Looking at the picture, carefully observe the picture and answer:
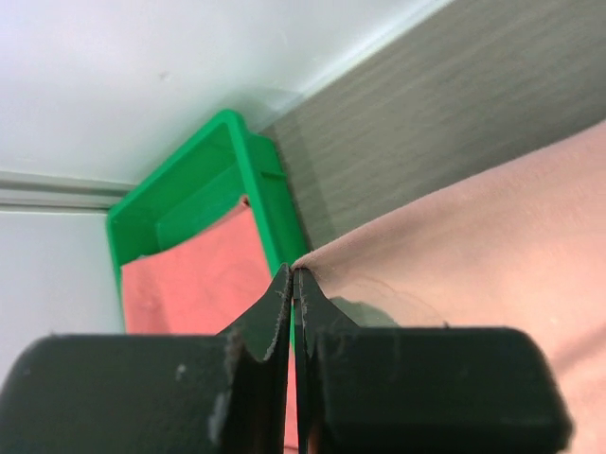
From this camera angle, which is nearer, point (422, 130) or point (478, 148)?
point (478, 148)

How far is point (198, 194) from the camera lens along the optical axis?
42.6 centimetres

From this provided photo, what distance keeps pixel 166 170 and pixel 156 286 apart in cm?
12.9

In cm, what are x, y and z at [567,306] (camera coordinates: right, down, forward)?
(15.4, 4.6, 21.5)

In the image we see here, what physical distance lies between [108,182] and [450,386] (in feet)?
1.550

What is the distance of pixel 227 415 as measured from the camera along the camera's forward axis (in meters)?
0.036

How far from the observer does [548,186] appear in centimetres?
20.7

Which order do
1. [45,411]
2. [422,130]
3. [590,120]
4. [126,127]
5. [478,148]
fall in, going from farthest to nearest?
[126,127] > [422,130] > [478,148] > [590,120] > [45,411]

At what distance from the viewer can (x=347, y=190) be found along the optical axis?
0.312m

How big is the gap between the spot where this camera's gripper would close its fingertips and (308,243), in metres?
0.188

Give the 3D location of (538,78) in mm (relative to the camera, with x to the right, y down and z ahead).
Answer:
(146, -94, 228)

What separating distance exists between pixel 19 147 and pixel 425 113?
1.130 feet

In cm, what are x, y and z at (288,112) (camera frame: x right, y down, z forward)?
(-1.5, -11.1, 35.2)

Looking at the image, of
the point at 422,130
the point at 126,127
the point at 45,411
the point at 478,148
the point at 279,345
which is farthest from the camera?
the point at 126,127

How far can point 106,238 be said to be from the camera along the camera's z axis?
1.440ft

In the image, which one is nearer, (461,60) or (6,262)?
(461,60)

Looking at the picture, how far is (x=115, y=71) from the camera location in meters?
0.267

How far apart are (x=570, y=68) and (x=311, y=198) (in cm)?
20.2

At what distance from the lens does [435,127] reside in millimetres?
267

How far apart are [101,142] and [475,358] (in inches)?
15.45

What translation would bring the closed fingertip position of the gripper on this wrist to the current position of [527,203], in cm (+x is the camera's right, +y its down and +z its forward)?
(13.2, -3.3, 6.2)

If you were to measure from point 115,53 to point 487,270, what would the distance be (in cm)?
28.4

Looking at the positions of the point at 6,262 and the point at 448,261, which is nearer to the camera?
the point at 448,261

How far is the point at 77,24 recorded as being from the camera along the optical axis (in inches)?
8.74

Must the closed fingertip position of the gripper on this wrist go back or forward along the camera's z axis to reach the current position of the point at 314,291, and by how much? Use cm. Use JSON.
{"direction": "back", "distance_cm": 3.4}

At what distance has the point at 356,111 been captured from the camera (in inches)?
12.06

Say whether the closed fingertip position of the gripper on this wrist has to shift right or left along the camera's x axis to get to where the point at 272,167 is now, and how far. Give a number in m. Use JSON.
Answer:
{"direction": "left", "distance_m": 0.025}
